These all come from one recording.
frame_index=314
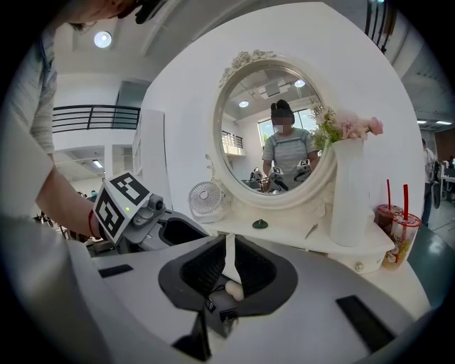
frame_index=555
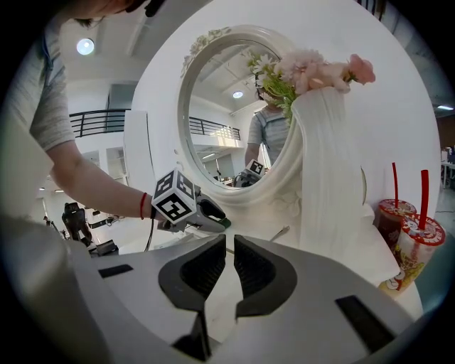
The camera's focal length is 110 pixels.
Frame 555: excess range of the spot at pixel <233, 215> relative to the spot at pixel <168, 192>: 18.0 cm
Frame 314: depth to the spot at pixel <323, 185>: 26.2 cm
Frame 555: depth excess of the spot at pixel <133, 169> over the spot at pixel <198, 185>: 43.4 cm
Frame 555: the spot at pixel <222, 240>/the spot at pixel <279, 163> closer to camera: The spot at pixel <222, 240>
